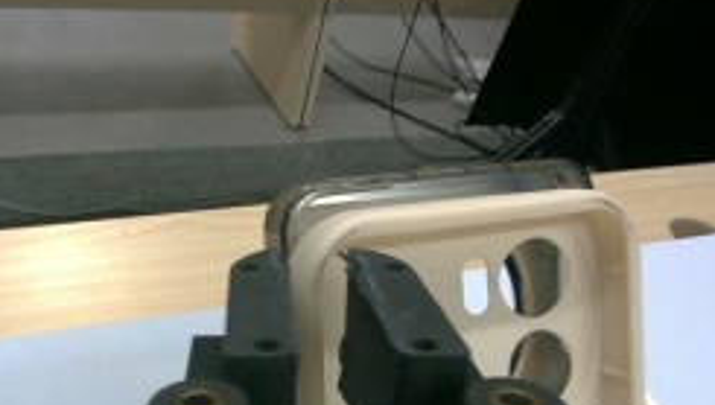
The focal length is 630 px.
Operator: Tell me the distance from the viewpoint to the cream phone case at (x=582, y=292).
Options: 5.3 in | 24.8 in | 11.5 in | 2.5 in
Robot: 5.3 in
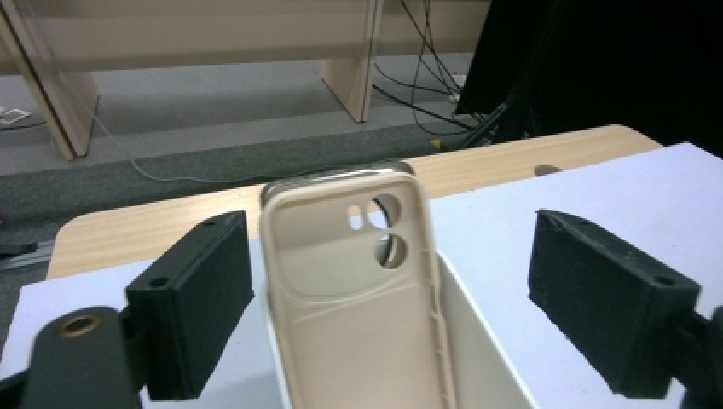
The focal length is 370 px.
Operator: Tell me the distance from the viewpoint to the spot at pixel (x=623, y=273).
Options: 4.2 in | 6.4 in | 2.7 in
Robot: 2.7 in
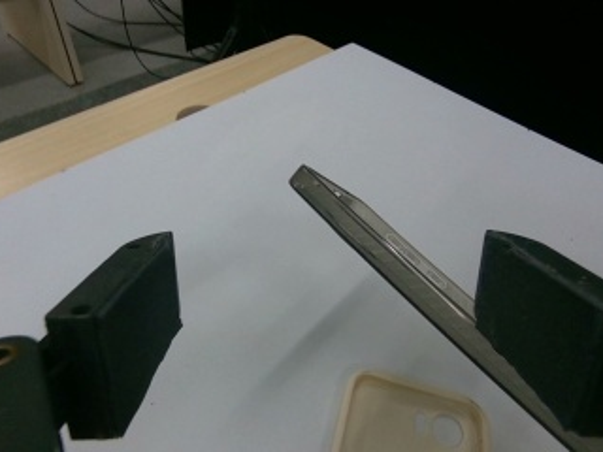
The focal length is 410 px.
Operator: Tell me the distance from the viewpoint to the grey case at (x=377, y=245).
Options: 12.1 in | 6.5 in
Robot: 6.5 in
